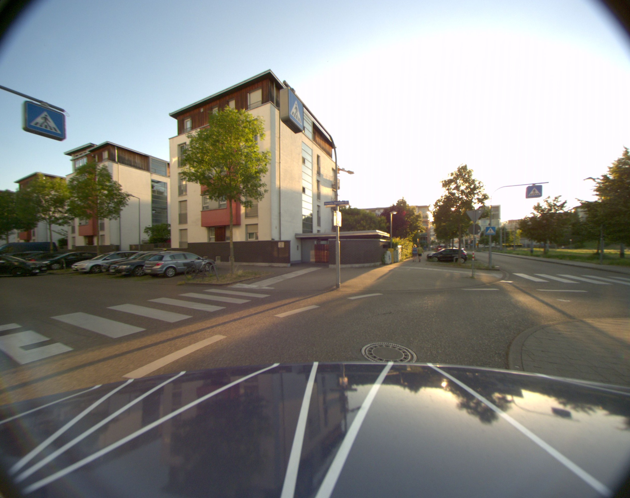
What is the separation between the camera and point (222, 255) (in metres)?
19.2

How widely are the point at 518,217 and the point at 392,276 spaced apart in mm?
35831

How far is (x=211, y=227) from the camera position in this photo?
19.1 meters

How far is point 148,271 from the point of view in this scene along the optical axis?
12379mm

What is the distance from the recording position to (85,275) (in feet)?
50.8

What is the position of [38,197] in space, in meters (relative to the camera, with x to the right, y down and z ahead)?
(-26.37, -5.12, 21.03)

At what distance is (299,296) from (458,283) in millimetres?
8225

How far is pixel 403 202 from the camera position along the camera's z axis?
1685 inches

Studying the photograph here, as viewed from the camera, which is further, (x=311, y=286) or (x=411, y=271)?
(x=411, y=271)

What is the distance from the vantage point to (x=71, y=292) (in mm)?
9494

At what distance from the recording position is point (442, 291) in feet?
31.5

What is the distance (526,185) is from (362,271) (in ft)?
43.2

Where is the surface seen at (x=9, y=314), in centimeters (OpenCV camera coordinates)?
(-835, 171, 602)

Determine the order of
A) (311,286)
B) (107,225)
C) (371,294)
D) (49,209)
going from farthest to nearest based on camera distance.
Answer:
(107,225) > (49,209) > (311,286) > (371,294)

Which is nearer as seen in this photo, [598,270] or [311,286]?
[311,286]

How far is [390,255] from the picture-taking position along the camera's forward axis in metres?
18.3

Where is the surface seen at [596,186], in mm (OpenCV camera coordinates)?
(22890, -5264, 18059)

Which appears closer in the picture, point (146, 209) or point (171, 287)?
point (171, 287)

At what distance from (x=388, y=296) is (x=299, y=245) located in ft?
42.8

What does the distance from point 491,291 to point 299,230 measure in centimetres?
1480

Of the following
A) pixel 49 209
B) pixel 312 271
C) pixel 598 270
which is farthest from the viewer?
pixel 49 209

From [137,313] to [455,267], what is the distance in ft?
63.9

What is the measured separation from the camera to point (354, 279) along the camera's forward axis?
12.1 meters
